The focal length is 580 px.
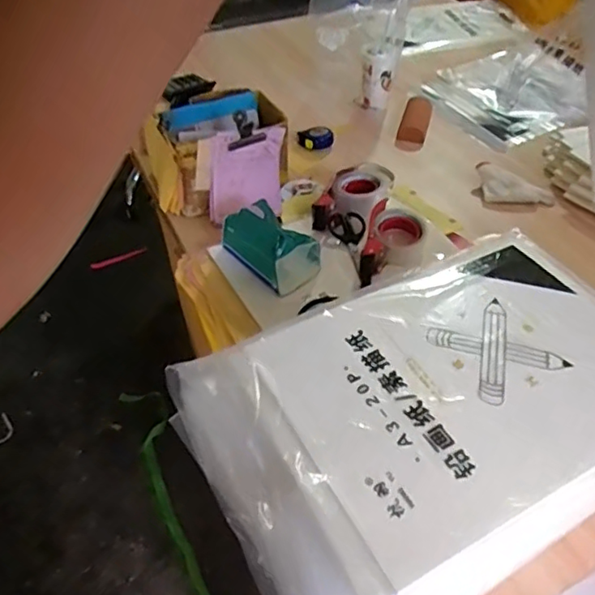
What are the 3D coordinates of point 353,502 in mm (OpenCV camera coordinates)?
(51, 184, 522)

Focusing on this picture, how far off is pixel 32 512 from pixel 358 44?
136.2cm

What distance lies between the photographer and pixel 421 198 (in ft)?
3.728

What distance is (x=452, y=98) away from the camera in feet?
4.588

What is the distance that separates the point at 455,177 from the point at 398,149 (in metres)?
0.147

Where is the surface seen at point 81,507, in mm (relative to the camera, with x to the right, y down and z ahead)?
(-529, 513, 1424)

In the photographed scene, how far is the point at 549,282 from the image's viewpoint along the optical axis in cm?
72.1

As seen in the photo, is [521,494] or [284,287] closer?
[521,494]

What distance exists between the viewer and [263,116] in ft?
3.589

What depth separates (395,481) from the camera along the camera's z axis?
21.11 inches

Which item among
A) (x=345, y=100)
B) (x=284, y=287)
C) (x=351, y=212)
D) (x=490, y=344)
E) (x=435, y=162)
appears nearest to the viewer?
(x=490, y=344)

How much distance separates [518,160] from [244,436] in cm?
93.1

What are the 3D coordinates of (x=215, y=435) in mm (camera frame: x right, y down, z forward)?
(-80, 135, 568)

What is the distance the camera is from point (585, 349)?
0.642 metres

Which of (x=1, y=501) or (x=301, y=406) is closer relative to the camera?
(x=301, y=406)

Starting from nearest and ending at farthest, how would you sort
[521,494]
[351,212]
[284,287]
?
[521,494], [284,287], [351,212]

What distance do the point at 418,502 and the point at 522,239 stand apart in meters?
0.415

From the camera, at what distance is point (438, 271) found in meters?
0.730

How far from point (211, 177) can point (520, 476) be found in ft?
2.356

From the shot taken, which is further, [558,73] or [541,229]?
[558,73]

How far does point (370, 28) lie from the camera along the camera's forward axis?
1.316 m

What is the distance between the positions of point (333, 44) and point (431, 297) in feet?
2.786

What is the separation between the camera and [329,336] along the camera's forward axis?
2.130ft
